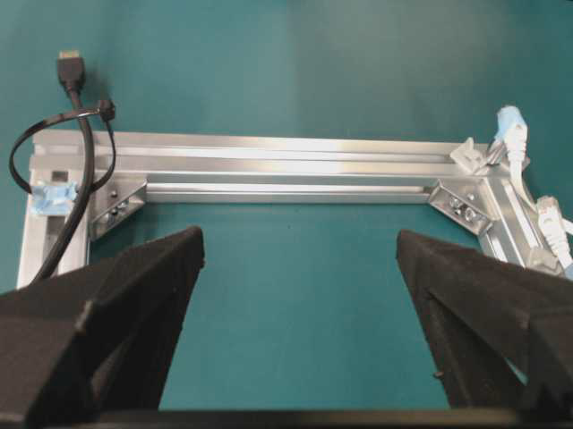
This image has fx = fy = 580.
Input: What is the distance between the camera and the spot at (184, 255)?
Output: Roughly 13.3cm.
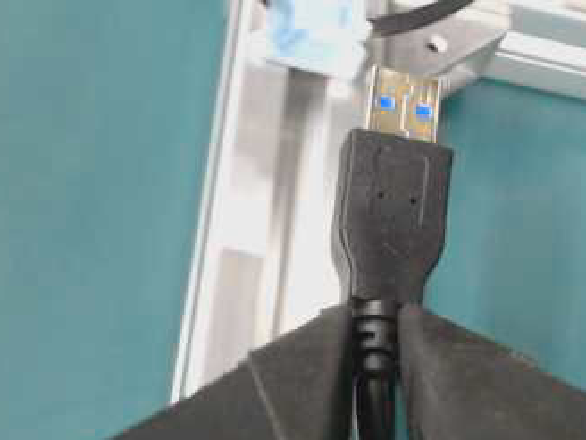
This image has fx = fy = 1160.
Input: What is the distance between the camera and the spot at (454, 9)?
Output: Roughly 21.8cm.
